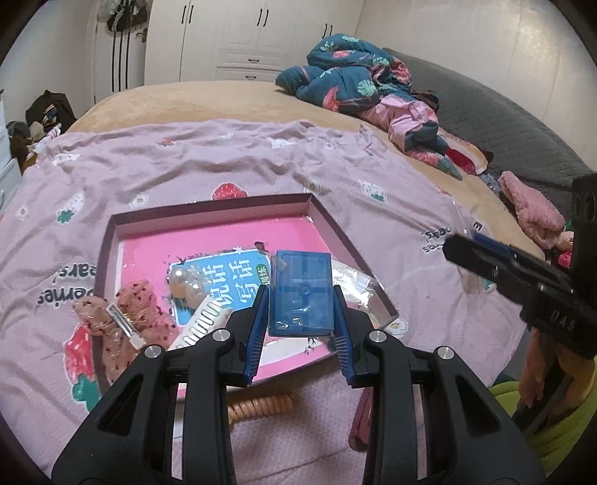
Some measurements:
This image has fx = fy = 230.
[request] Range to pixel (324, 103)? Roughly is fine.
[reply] 1055 millimeters
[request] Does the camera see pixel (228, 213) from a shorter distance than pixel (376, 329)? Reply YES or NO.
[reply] NO
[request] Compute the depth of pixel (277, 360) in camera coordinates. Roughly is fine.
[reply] 201 millimeters
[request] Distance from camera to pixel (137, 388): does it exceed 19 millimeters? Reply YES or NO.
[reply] YES
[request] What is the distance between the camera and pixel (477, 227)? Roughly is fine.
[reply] 451 millimeters
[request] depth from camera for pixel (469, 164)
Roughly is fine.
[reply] 982 millimeters
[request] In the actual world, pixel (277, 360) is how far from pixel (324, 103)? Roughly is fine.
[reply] 1198 millimeters
